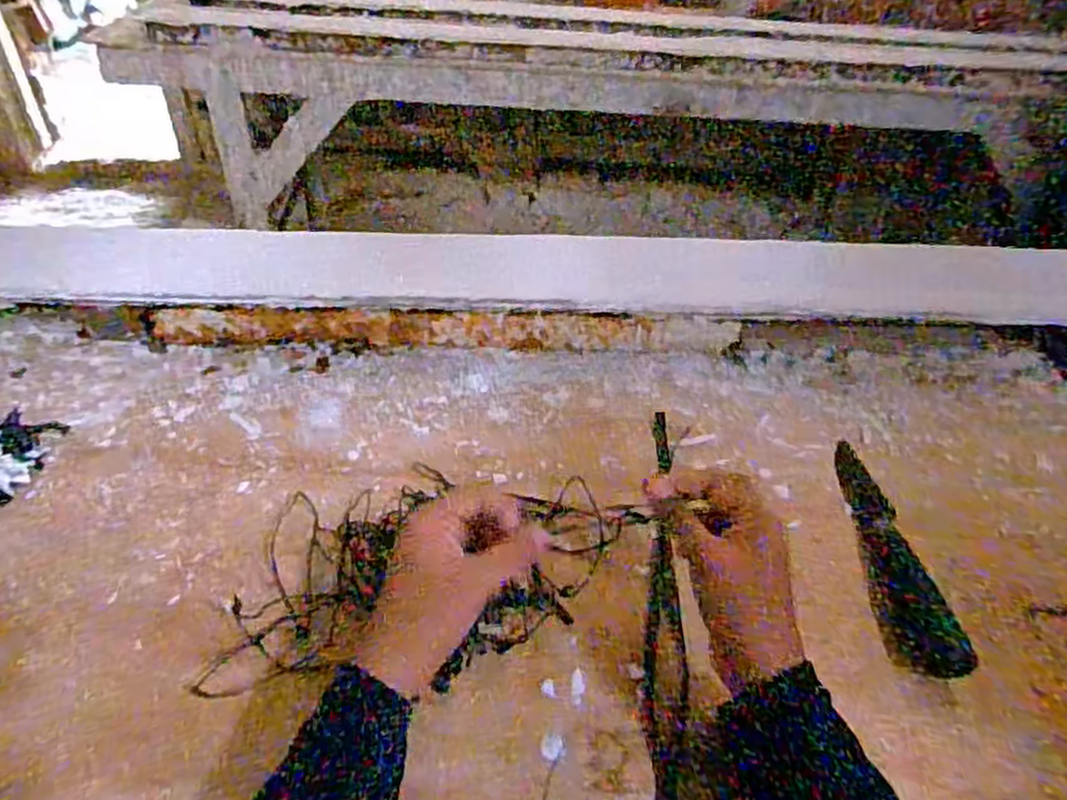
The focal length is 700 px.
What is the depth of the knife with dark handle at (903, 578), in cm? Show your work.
Edges: (836, 445), (969, 676)
Real size: about 20.0 cm
Size in pixels = sqrt((969 - 836)^2 + (676 - 445)^2) = 267 px
Depth = focal length * real size / size in pixels = 700 * 20.0 / 267 = 52.4 cm
